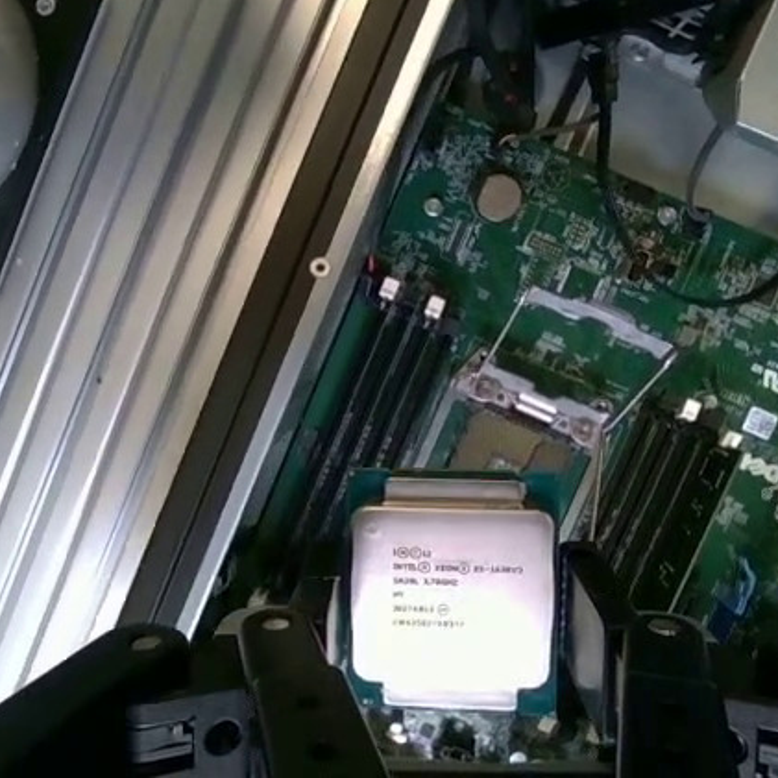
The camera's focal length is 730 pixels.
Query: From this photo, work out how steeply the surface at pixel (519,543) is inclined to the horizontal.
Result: Roughly 13°.
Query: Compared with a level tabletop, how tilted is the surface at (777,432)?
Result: Roughly 2°.
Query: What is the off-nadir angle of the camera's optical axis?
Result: Roughly 7°.
